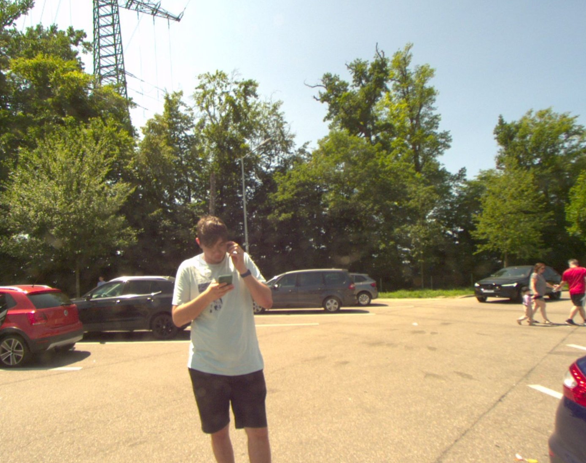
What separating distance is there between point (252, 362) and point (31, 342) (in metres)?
5.88

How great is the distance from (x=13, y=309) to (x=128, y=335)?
3.04 meters

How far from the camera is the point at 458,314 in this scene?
1462 centimetres

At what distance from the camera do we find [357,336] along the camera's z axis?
986 cm

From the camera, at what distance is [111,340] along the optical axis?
9.70 m

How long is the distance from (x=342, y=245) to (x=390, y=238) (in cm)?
372

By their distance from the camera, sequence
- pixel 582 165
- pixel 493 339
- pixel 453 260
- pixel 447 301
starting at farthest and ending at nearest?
pixel 582 165
pixel 453 260
pixel 447 301
pixel 493 339

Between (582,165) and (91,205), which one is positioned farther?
(582,165)

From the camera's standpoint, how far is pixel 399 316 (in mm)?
14342

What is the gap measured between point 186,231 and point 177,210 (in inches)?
110

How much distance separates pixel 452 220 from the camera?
1451 inches

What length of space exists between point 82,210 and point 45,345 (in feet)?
33.2

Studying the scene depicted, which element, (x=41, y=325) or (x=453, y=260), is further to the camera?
(x=453, y=260)

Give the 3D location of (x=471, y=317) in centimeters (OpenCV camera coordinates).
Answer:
(600, 298, 1364)

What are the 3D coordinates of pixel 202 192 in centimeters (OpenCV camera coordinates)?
(-702, -296, 2933)

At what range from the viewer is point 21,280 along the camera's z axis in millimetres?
19006

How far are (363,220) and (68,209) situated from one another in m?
22.2

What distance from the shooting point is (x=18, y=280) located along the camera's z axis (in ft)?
61.7

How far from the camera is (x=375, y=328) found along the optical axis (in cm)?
1133

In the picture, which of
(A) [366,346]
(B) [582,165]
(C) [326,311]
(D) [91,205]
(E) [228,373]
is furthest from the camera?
(B) [582,165]

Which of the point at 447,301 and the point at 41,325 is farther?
the point at 447,301

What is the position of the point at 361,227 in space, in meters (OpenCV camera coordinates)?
(5.40, -0.17, 32.77)

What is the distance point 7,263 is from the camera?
61.0ft
